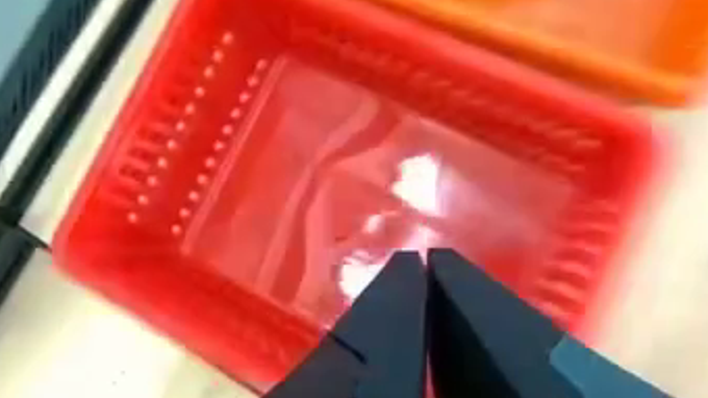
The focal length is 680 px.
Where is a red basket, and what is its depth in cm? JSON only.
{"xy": [352, 188], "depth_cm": 26.2}
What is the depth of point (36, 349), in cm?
32.7
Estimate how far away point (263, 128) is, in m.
0.27
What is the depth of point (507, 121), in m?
0.23
